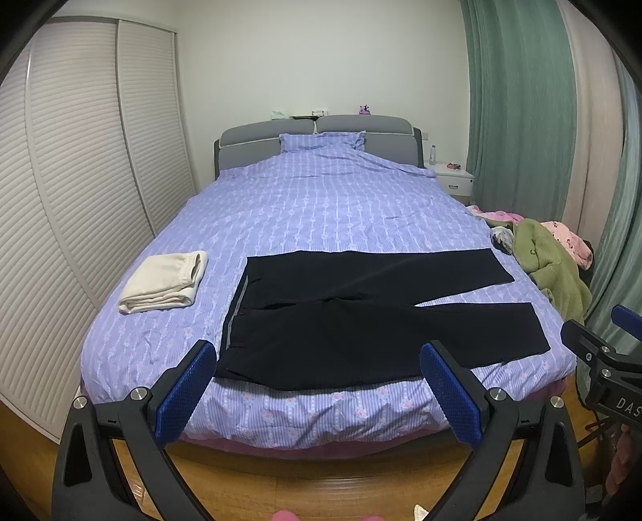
[request] which one closer to camera, point (376, 64) or point (184, 168)?
[reply] point (376, 64)
[request] How far do you reckon point (230, 469) is from point (168, 165)? (Unit: m) Number only.
[reply] 2.33
[request] Which is nearer in depth, point (296, 292) or point (352, 183)?
[reply] point (296, 292)
[request] Point (506, 219) nearer to the lens than point (168, 165)? (yes/no)
[reply] Yes
[request] Compute the depth of point (230, 469) in camera coordinates. (Unit: m) Number only.
[reply] 0.69
[request] Estimate the distance that separates point (506, 219) and point (184, 168). (Unit: m) Number only.
[reply] 2.93
